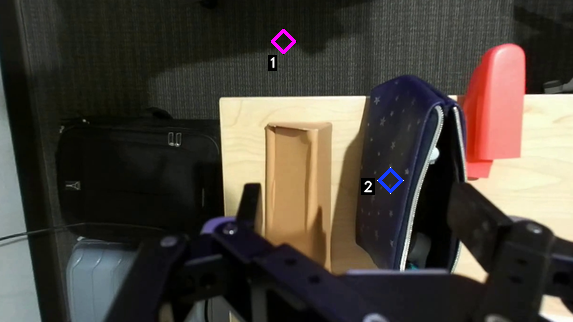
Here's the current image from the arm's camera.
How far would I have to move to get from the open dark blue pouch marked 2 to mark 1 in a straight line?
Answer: 89 cm
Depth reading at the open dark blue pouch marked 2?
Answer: 27 cm
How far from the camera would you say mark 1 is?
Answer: 107 cm
